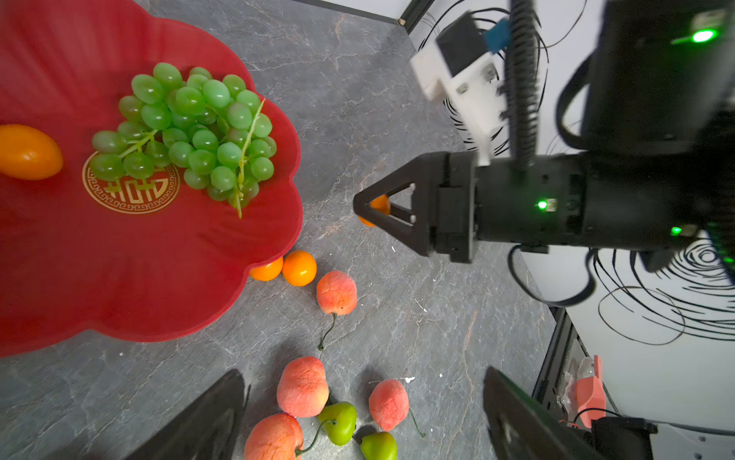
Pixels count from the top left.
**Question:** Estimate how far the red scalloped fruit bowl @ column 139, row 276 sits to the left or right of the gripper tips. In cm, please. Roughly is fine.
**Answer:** Roughly 16 cm to the left.

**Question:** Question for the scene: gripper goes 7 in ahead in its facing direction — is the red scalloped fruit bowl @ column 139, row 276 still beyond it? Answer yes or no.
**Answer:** no

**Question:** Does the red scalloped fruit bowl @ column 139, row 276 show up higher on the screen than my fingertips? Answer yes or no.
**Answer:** Yes.

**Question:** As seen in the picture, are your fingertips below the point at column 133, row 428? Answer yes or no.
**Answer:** No.

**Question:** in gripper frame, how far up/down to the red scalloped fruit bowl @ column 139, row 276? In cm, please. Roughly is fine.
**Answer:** It's 2 cm down.

